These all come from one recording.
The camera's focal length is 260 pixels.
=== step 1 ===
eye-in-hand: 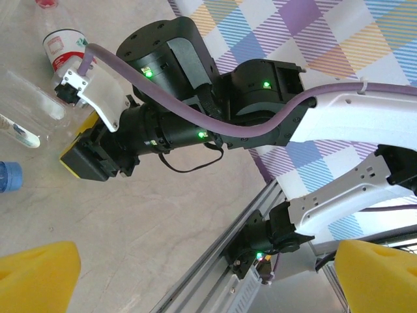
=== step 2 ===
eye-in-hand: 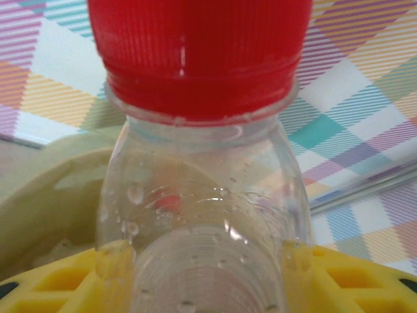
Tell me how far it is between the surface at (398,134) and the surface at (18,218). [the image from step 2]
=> ~26.6 inches
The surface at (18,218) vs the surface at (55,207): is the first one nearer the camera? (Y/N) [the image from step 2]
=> Y
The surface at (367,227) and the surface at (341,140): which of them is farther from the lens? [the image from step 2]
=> the surface at (367,227)
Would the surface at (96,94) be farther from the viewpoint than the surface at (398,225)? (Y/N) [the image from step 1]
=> N
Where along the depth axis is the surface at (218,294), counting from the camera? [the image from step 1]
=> ~18.0 inches
